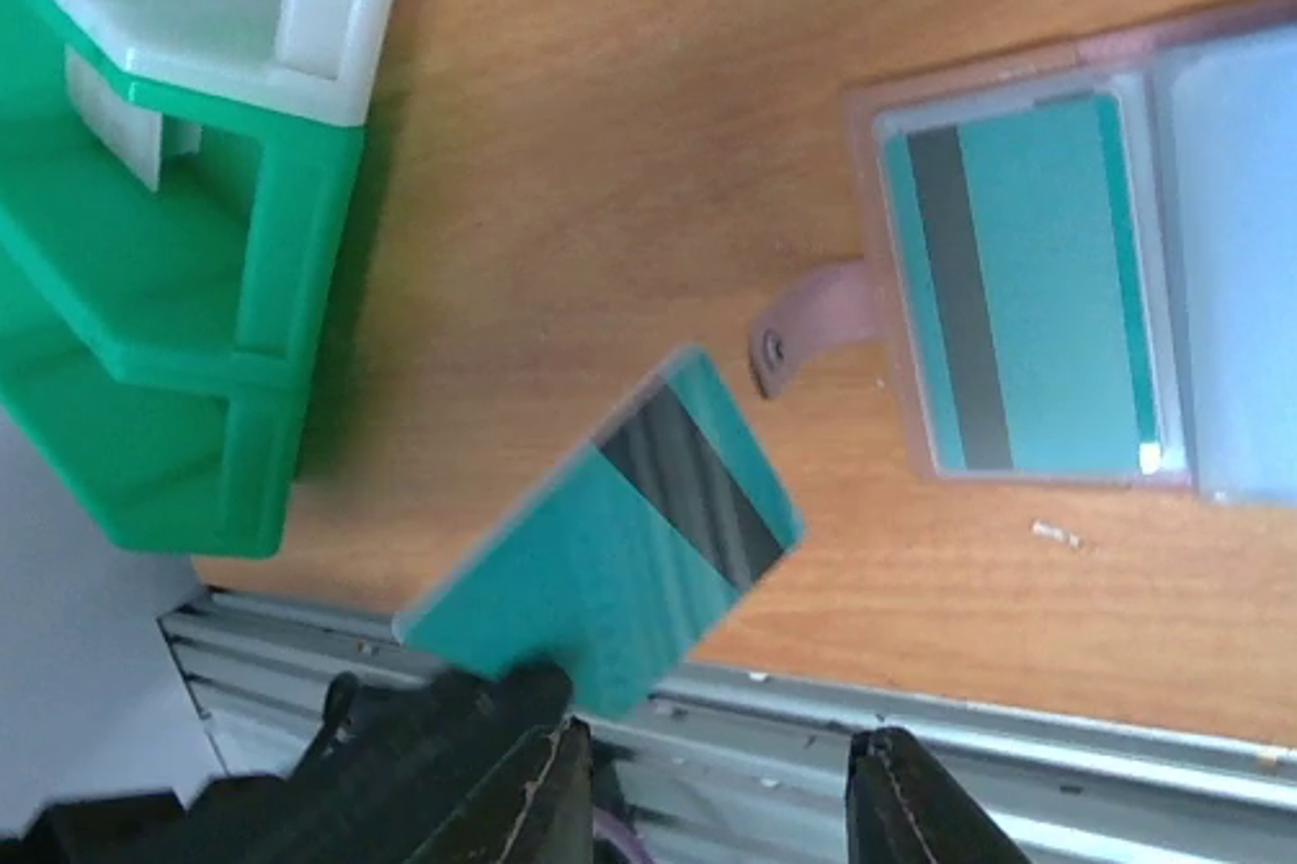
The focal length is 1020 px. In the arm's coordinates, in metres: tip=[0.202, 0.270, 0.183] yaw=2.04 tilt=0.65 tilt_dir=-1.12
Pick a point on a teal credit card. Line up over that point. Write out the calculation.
Teal credit card: at (663, 517)
Where the gripper would land: (1190, 316)
Gap right in the image ≈ -0.044 m
Gap up in the image ≈ -0.008 m
Image right, in the arm's axes = (cos(yaw), sin(yaw)) = (cos(2.04), sin(2.04)) = (-0.452, 0.892)
Image up, in the arm's axes = (-sin(yaw), cos(yaw)) = (-0.892, -0.452)
Move = gap right * image right + gap up * image up = -0.044 * (-0.452, 0.892) + (-0.008) * (-0.892, -0.452) = (0.027, -0.036) m
Goal = tip + move = (0.202, 0.270) + (0.027, -0.036) = (0.229, 0.234) m
Distance to move = sqrt(0.027^2 + (-0.036)^2) = 0.045 m
Lined up to begin with (within 0.02 m)? 0.045 >= 0.02, so no
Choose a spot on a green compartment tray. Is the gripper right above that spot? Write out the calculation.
Green compartment tray: at (137, 323)
Where the gripper would land: (1190, 316)
Gap right in the image ≈ -0.339 m
Gap up in the image ≈ -0.054 m
Image right, in the arm's axes = (cos(yaw), sin(yaw)) = (cos(2.04), sin(2.04)) = (-0.452, 0.892)
Image up, in the arm's axes = (-sin(yaw), cos(yaw)) = (-0.892, -0.452)
Move = gap right * image right + gap up * image up = -0.339 * (-0.452, 0.892) + (-0.054) * (-0.892, -0.452) = (0.201, -0.278) m
Goal = tip + move = (0.202, 0.270) + (0.201, -0.278) = (0.403, -0.008) m
Distance to move = sqrt(0.201^2 + (-0.278)^2) = 0.343 m
Lined up (within 0.02 m)? 0.343 >= 0.02, so no
